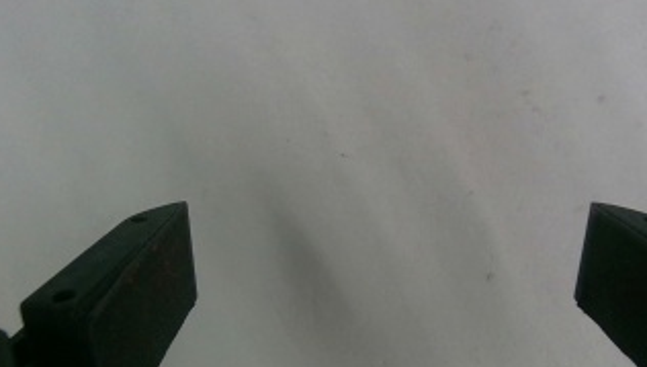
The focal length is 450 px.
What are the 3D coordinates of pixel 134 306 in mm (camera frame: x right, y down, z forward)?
(-30, 19, 70)

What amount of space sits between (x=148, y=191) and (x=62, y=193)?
0.085 ft

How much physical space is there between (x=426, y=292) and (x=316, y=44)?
0.083m

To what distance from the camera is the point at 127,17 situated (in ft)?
0.445

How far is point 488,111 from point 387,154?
1.32 inches

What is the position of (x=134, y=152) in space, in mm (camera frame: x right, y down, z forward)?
(-57, -9, 137)

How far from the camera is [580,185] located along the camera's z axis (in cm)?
13.5

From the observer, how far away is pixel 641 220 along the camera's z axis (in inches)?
3.14

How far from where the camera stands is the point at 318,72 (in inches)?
5.35

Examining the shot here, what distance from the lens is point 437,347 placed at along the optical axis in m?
0.136

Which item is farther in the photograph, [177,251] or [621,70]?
[621,70]

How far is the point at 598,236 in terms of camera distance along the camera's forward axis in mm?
86

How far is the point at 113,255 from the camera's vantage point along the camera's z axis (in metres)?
0.073

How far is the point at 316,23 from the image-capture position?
5.33 inches

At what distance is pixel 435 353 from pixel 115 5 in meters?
0.143

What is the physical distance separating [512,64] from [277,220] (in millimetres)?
87

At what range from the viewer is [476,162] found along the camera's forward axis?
0.444ft

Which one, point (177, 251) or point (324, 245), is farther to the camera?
point (324, 245)

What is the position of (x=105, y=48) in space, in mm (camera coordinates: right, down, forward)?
(-65, -40, 136)

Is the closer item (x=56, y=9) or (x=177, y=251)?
(x=177, y=251)
